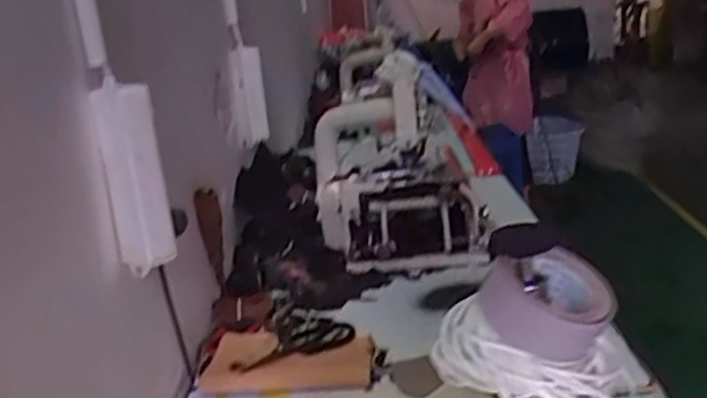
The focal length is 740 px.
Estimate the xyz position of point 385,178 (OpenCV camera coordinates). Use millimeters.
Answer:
(54, -35, 1237)

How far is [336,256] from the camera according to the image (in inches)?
48.25

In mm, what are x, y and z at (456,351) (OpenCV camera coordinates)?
(40, 58, 283)

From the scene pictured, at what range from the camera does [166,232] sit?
2.653 ft

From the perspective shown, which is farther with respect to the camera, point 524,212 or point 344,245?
point 524,212

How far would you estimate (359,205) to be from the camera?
1204 millimetres

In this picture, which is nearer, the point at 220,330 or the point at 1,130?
the point at 1,130

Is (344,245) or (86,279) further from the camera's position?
(344,245)

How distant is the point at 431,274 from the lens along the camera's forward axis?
3.879 ft

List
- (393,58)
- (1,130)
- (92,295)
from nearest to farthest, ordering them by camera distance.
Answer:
(1,130) < (92,295) < (393,58)

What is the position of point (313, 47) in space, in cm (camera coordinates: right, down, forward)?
(-15.9, -59.5, 289.7)

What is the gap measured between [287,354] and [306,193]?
0.53m

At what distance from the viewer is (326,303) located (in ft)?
3.62

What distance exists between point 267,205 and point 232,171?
0.437ft

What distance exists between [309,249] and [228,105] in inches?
10.91

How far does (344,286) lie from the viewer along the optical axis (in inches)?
45.96

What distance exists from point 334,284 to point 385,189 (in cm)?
17.6

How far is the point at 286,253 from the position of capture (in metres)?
1.23

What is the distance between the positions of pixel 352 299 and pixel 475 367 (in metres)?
0.85

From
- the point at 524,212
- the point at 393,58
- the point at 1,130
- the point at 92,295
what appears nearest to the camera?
the point at 1,130

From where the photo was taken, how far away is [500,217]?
1609 mm

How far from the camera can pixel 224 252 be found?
3.742 feet

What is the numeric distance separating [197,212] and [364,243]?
303mm
